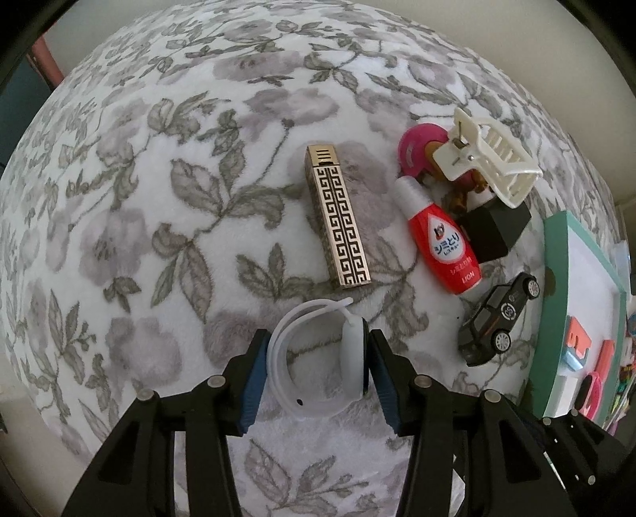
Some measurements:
What's the range from the camera to the spot at x=181, y=157 (centimetres)?
=> 13.7
please estimate depth for the spot at x=401, y=208
Use centimetres.
=> 13.8
The spot at x=342, y=373 is how far from the camera (centimetres)?
=> 10.7
How far back from the lens is the spot at x=243, y=418 (centimetres)?
=> 6.7
What's the camera's distance to the spot at x=214, y=306 (centimetres)?
=> 12.5
please estimate depth for the spot at x=309, y=69
Use centimetres.
=> 15.8
How far does the camera sit from the spot at x=362, y=226 (centimetres)?
=> 13.7
